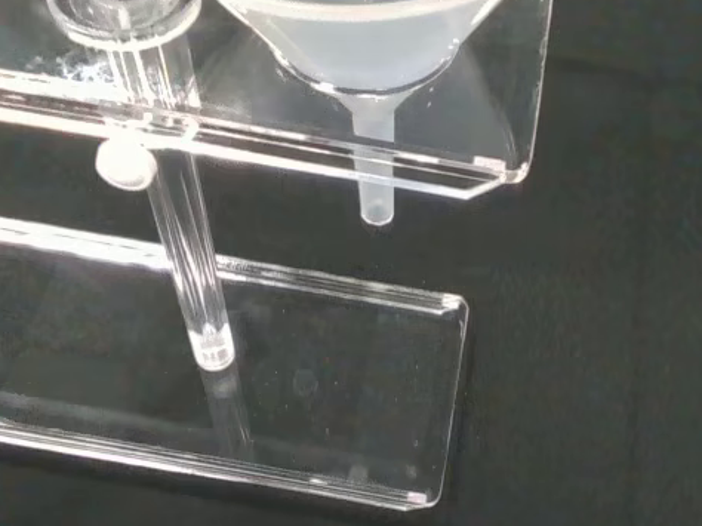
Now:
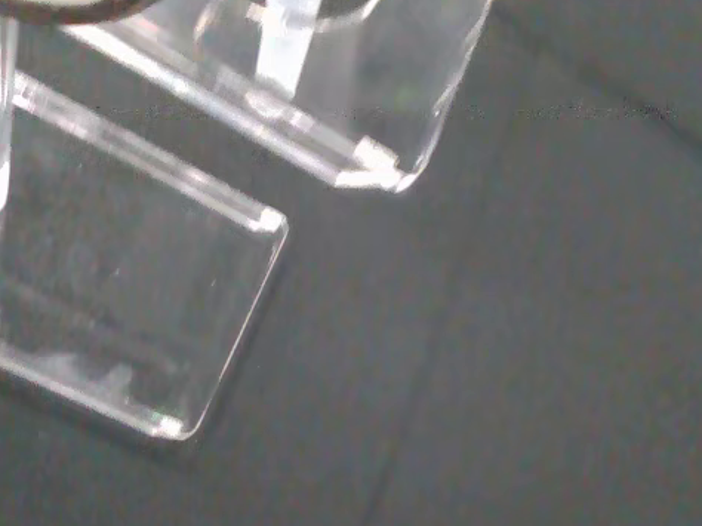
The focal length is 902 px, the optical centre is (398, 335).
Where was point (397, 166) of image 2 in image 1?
[508, 168]
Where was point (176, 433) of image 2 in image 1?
[424, 503]
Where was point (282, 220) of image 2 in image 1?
[460, 299]
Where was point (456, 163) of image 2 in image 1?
[604, 204]
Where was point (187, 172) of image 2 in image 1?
[370, 286]
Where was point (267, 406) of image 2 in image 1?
[495, 464]
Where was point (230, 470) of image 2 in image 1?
out of view
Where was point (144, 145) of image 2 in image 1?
[329, 276]
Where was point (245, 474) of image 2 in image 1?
out of view
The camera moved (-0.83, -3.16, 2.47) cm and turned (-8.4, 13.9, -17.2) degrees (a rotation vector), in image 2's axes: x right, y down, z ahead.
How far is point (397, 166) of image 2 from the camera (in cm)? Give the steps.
Match in image 1: (508, 168)
Lens distortion: small
Corrected for the turn = (508, 168) rotated by (8.4, -13.9, 17.2) degrees = (357, 38)
Shift in y = 38 - 166 = -128 px
Pixels from centre = 38 - 335 = -297 px
Depth = (focal length * move down - pixels from centre * move ahead) / shift = (902 * (-3.16) - (-297) * 2.47) / (-128) = (-2850.32 - (-733.59)) / (-128) = -2116.73 / (-128) = 16.5 cm
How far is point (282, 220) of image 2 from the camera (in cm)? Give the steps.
Match in image 1: (460, 299)
Lens distortion: small
Corrected for the turn = (460, 299) rotated by (8.4, -13.9, 17.2) degrees = (270, 152)
Shift in y = 152 - 220 = -68 px
Pixels from centre = 152 - 335 = -183 px
Depth = (focal length * move down - pixels from centre * move ahead) / shift = (902 * (-3.16) - (-183) * 2.47) / (-68) = (-2850.32 - (-452.01)) / (-68) = -2398.31 / (-68) = 35.3 cm
